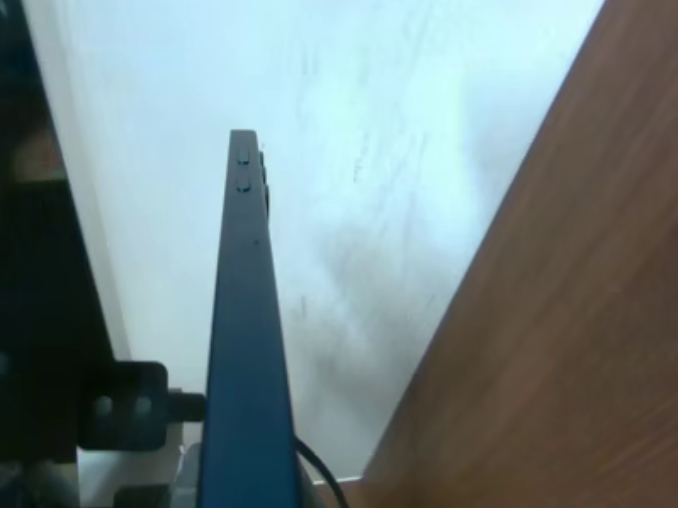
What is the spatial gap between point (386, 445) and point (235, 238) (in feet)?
2.614

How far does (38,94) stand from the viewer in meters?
0.350

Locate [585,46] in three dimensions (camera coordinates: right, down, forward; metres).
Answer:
(0.172, -0.148, 0.426)

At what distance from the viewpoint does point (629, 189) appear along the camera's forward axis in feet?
1.285

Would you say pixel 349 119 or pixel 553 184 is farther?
pixel 553 184

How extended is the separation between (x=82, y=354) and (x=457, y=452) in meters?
0.424

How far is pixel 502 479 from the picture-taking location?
550 mm

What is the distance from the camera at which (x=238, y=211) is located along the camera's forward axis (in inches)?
5.11

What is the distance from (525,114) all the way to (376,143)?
0.399 feet

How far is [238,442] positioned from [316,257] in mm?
473

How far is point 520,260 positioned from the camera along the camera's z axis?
1.664ft

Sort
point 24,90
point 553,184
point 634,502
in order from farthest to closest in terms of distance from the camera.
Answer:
1. point 553,184
2. point 634,502
3. point 24,90

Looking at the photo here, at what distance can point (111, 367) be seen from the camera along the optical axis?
255 mm

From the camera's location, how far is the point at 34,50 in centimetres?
33.0

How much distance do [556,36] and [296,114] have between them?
0.194m

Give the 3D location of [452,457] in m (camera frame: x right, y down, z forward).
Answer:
(0.126, 0.232, 0.644)

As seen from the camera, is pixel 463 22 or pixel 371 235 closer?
pixel 463 22

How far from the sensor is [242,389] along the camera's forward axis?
0.263 ft

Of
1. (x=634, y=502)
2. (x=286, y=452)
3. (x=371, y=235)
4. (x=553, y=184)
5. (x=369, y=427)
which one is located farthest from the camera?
(x=369, y=427)

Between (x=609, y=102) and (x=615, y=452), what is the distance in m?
0.241

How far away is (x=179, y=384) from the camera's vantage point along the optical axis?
65.1 cm

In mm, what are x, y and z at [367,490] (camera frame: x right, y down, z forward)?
(46, 402, 943)

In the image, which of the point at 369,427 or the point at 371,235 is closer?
the point at 371,235
